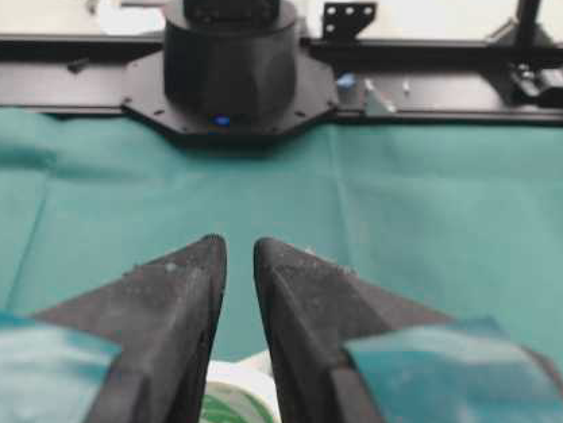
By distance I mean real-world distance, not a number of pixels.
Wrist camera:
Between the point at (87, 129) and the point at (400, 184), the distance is twenty-eight centimetres.
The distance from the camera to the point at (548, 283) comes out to sixty-two centimetres.
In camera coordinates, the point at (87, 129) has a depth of seventy-six centimetres.
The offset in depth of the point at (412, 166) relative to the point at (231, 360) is twenty-one centimetres.
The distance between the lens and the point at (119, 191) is sixty-nine centimetres.
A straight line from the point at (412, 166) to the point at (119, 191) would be twenty-five centimetres long.
